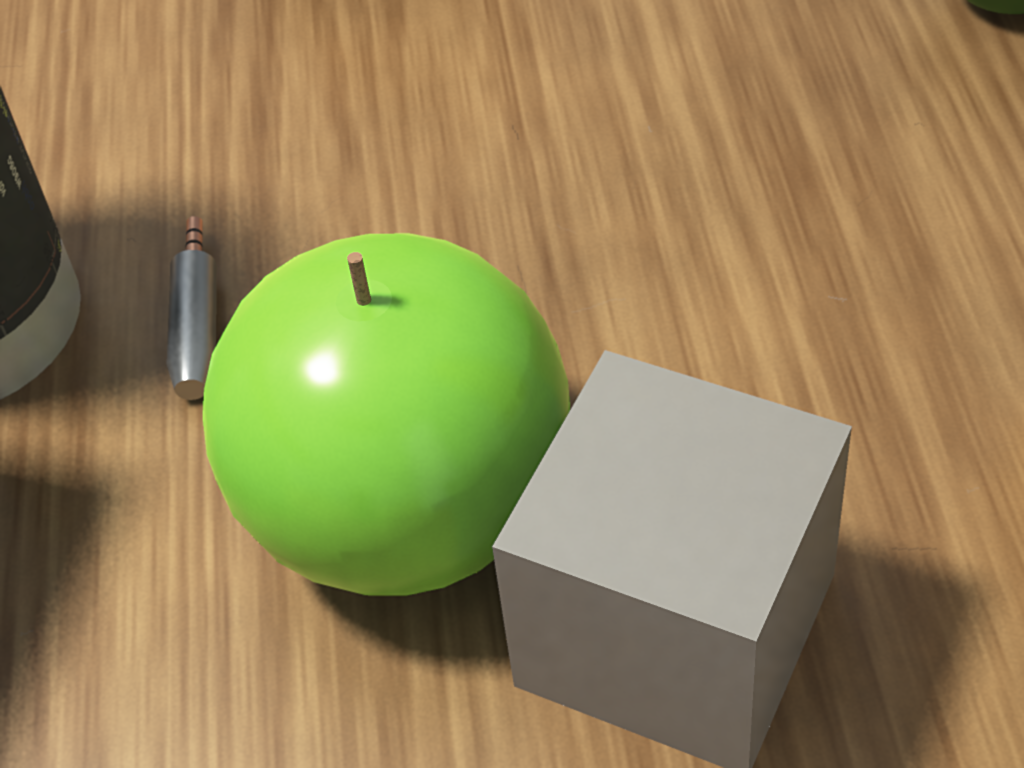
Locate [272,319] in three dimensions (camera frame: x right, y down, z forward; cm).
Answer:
(-4.0, -1.1, 28.5)

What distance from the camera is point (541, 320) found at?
0.299 meters

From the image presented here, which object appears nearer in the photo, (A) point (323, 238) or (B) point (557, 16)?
(A) point (323, 238)

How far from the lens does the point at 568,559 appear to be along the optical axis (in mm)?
266

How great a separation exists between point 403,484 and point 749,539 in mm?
56

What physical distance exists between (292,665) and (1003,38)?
0.733ft

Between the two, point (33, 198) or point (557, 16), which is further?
point (557, 16)

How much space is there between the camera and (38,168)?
399mm

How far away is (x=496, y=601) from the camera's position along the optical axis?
1.029 feet

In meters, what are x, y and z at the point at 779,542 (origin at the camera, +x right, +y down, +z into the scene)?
(0.041, 0.024, 0.265)

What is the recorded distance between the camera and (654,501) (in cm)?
27.2

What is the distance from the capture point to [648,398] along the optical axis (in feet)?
0.935

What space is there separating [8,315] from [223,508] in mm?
60

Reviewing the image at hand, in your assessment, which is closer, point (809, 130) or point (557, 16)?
point (809, 130)

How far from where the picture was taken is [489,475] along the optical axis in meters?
0.281

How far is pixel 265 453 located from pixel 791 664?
0.318ft

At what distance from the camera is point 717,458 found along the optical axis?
0.276 meters

